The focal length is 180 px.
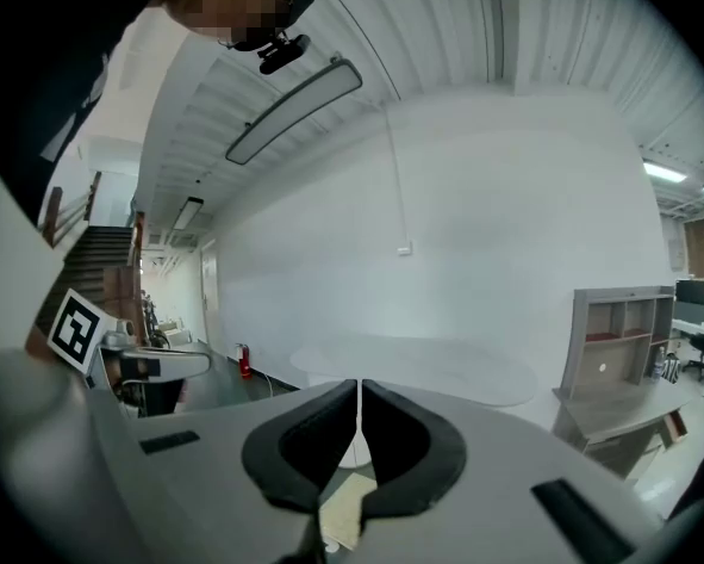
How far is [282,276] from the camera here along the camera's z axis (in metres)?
1.674

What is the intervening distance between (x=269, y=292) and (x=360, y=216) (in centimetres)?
125.6

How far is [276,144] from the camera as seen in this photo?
1.450 metres

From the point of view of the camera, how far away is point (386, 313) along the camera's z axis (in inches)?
43.32

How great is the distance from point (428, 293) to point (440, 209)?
0.470 m

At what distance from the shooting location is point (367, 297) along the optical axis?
1.174 metres

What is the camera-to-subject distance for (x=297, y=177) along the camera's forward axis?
5.021 feet

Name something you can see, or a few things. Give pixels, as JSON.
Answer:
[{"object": "stool", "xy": [346, 504]}]

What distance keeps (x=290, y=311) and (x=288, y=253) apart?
0.544m

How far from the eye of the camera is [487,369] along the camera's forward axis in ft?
2.465

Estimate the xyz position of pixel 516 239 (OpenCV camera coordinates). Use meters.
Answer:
(0.789, -0.217, 0.669)

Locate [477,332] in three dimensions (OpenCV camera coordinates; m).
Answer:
(0.656, 0.259, 0.803)

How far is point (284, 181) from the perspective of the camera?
165.0 cm

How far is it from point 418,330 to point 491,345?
410mm

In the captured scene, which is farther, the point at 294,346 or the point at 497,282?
the point at 294,346

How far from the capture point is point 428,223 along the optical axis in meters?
0.920

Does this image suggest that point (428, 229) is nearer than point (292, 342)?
Yes

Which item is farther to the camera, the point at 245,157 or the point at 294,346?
the point at 294,346
